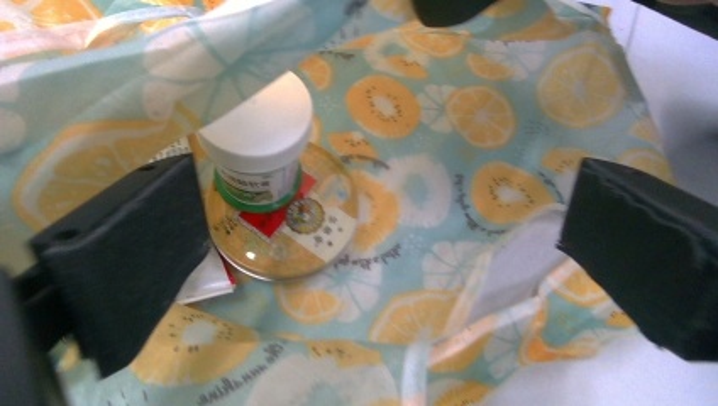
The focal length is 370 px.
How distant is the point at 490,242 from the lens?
0.206 meters

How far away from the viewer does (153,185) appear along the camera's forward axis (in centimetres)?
6.9

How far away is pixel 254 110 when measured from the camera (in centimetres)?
12.5

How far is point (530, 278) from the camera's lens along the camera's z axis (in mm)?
203

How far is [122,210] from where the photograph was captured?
0.061m

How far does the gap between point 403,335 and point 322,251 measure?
59mm

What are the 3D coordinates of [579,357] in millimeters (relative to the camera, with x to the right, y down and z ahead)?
(115, 81, 190)

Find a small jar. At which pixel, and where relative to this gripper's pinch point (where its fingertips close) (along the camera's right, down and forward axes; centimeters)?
(258, 141), offset (-3.8, -1.6, 1.4)

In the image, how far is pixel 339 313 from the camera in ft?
0.578

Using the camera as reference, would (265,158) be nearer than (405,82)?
Yes

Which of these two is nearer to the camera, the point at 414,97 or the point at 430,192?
the point at 430,192

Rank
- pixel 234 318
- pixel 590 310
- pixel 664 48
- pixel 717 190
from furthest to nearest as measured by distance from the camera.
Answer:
1. pixel 664 48
2. pixel 717 190
3. pixel 590 310
4. pixel 234 318

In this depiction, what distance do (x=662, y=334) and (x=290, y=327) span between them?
0.461 ft

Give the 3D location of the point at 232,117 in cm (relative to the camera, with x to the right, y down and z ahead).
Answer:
(-4.2, -2.9, 12.2)

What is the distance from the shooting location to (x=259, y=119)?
0.408 ft

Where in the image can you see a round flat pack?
(297, 232)

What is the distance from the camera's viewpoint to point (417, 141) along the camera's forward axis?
0.227 meters

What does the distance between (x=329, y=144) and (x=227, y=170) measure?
0.092m

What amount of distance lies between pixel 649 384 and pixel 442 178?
15.3 centimetres
